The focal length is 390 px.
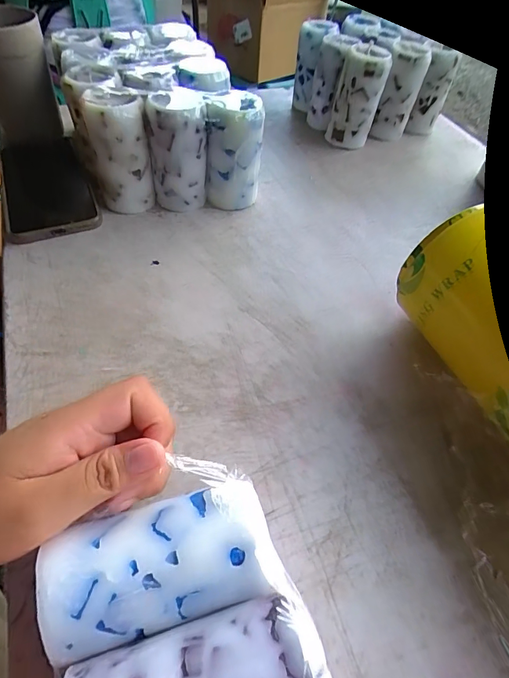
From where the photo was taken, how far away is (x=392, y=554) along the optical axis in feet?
0.685

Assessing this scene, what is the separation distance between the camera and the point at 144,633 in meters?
0.157

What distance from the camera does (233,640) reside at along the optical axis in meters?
0.146

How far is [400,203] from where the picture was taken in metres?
0.429

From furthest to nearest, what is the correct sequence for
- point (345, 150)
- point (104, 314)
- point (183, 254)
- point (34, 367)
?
point (345, 150) → point (183, 254) → point (104, 314) → point (34, 367)

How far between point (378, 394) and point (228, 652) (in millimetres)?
176

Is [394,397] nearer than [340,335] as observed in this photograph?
Yes

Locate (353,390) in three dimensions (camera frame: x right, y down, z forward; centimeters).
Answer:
(6.9, 3.6, 27.0)

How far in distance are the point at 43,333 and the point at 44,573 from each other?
17.7cm

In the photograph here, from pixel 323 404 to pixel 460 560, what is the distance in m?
0.112

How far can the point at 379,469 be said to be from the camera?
0.238 meters

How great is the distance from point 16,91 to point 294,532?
0.456 meters

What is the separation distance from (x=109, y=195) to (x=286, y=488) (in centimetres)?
29.9

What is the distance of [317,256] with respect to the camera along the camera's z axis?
35.8 cm

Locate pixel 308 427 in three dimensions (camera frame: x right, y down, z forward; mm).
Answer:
(35, 58, 251)

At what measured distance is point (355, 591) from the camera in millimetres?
198

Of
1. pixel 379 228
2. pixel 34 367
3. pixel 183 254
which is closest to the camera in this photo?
pixel 34 367

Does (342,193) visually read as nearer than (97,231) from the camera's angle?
No

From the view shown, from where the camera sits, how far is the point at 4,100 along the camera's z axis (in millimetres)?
384

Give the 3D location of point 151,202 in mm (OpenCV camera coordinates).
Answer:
(-100, -132, 376)

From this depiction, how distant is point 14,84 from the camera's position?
0.367 meters

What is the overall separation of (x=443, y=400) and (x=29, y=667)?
0.271m

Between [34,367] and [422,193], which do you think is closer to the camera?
[34,367]
